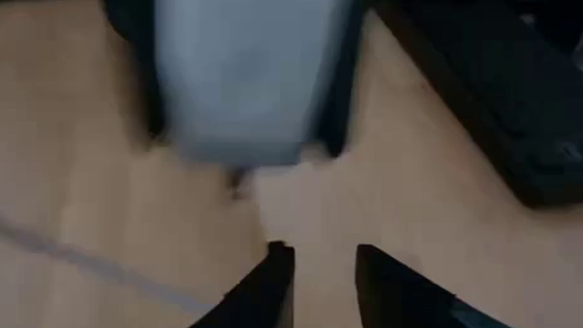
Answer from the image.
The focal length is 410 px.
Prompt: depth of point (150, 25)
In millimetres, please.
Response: 98 millimetres.

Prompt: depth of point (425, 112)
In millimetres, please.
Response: 340 millimetres.

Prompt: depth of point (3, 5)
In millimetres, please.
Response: 468 millimetres.

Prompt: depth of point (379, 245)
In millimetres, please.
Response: 259 millimetres.

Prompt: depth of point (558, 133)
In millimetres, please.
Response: 276 millimetres.

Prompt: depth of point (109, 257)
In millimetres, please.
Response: 252 millimetres.

